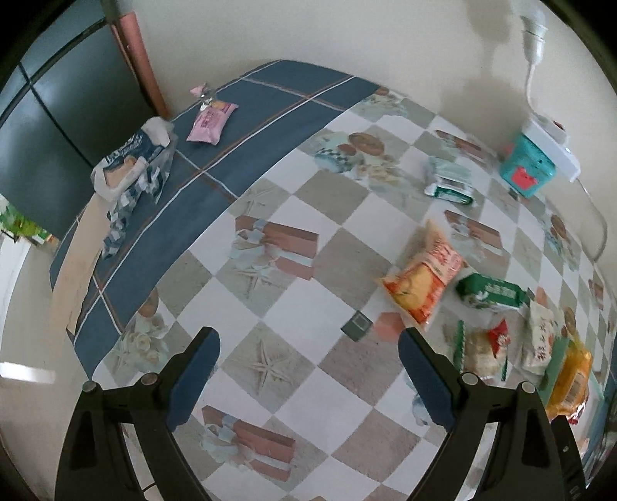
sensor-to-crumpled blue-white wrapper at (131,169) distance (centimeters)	25.1
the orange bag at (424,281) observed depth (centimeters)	18.2
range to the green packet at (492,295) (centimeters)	17.3
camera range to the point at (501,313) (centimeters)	20.3
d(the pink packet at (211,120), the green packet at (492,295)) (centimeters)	41.1
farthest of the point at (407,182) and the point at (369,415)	point at (407,182)
